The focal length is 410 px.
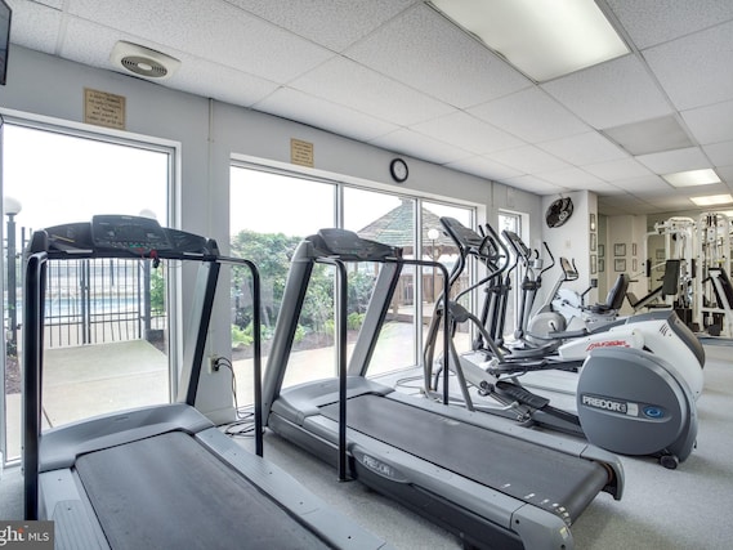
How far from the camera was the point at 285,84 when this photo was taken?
2839 millimetres

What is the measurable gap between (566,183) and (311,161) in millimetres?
4085

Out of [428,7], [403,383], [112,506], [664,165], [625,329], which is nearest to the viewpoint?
[112,506]

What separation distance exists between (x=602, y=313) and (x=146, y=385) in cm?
484

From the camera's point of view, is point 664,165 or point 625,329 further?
point 664,165

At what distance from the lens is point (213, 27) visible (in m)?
2.17

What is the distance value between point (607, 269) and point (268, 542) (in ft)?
32.3

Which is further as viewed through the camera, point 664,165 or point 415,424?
point 664,165

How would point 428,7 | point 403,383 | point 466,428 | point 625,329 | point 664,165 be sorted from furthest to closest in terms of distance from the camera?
1. point 664,165
2. point 403,383
3. point 625,329
4. point 466,428
5. point 428,7

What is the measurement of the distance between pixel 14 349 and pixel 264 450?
5.32ft

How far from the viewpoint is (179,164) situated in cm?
298

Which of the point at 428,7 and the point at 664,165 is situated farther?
the point at 664,165

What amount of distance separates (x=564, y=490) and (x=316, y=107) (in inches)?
116

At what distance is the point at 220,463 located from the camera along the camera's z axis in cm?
202

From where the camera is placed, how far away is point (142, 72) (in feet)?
8.63

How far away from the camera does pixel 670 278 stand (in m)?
5.93

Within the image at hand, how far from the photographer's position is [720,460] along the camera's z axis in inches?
96.9

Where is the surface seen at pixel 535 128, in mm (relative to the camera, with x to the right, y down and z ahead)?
(1518, -1317, 3660)

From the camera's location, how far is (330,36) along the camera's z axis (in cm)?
226

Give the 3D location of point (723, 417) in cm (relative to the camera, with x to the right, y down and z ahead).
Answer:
(277, 111, 313)

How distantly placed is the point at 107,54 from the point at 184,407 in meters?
2.16

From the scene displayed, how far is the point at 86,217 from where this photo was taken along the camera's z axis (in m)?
2.77

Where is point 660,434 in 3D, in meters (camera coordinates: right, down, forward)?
(1.69, 0.92, 2.33)
